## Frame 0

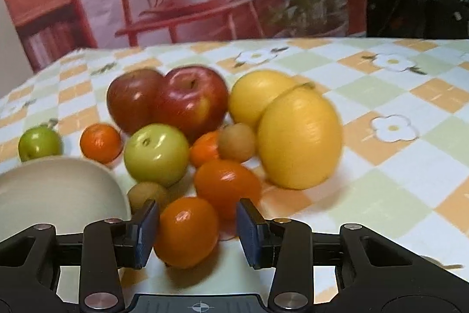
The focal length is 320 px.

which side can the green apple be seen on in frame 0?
left
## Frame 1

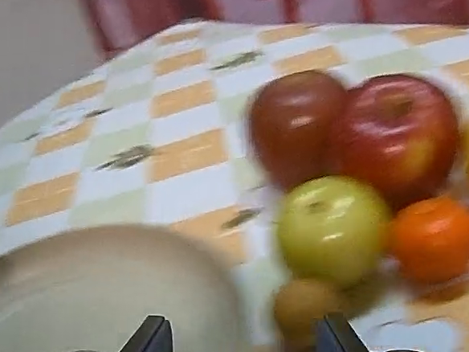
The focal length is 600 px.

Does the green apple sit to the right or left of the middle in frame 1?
right
